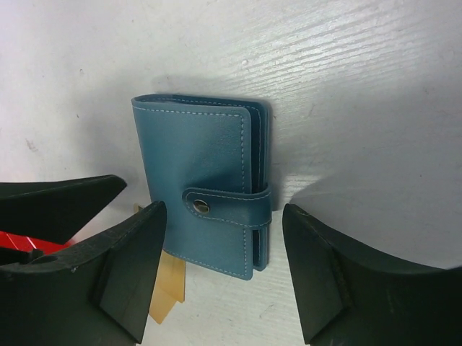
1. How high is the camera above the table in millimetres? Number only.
123
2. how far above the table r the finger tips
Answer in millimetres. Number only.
19
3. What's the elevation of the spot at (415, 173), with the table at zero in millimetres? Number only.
0
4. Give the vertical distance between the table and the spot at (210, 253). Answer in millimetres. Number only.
18
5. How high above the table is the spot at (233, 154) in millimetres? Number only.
17
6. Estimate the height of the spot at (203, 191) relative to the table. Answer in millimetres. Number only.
23
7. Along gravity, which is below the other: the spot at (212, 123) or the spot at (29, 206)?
spot at (212, 123)
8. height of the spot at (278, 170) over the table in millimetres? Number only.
0
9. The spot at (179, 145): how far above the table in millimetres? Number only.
19
